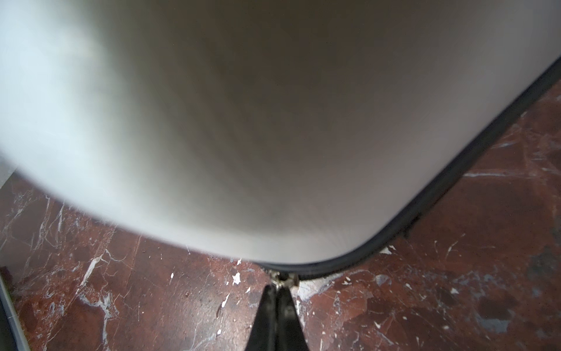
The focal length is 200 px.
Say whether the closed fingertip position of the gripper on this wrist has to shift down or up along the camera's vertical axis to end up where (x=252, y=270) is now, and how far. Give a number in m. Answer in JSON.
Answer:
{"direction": "down", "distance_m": 0.039}

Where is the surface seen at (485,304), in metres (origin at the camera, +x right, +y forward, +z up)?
(0.154, 0.142, -0.086)

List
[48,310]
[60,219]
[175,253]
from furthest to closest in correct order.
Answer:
[60,219] → [48,310] → [175,253]

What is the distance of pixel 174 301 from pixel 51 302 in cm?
21.5

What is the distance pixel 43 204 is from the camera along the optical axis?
0.364 meters

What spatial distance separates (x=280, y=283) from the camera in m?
0.091

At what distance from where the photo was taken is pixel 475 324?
0.462ft

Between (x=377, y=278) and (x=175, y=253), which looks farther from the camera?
(x=175, y=253)

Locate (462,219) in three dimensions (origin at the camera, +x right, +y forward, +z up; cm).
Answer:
(15.7, 16.3, -3.2)

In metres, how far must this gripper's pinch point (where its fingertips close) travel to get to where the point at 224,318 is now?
0.138

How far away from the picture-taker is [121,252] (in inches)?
10.47

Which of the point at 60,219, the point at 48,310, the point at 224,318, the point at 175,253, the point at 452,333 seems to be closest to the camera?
the point at 452,333

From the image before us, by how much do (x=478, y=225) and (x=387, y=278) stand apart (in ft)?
0.267

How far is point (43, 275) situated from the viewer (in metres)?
0.301

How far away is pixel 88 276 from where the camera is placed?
10.66 inches

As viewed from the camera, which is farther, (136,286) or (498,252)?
(136,286)

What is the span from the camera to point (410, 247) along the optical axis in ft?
0.549

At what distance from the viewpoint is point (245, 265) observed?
0.207m

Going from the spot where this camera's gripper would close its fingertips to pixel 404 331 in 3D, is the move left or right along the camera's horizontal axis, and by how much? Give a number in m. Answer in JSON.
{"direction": "right", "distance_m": 0.102}

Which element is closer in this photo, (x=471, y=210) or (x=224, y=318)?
(x=471, y=210)

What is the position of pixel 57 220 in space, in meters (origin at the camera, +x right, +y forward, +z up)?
(-0.364, 0.333, -0.069)

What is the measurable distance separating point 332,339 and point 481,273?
0.404 feet

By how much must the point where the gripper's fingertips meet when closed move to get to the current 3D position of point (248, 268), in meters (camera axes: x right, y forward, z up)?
(-0.025, 0.111, -0.038)

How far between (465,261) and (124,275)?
35.8 cm

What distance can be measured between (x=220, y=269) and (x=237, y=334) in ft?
0.192

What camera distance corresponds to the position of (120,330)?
22.8cm
